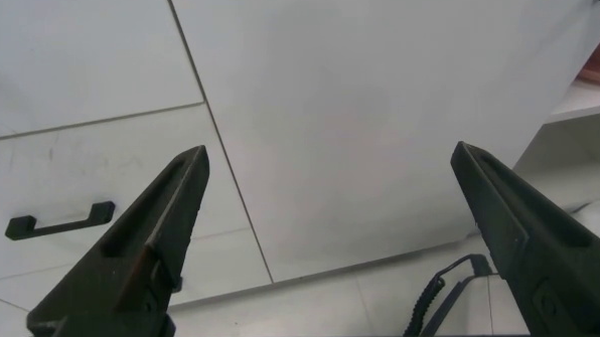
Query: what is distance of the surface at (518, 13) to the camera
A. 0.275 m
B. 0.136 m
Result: A. 0.275 m
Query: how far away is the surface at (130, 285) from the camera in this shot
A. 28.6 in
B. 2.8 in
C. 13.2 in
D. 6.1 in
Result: B. 2.8 in
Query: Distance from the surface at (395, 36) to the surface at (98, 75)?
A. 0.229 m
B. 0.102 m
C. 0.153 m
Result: A. 0.229 m
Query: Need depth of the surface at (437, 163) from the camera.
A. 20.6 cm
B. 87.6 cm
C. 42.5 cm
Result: C. 42.5 cm
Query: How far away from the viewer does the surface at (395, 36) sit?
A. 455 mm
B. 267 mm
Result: B. 267 mm
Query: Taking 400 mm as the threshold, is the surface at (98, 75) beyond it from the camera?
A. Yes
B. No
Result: B. No
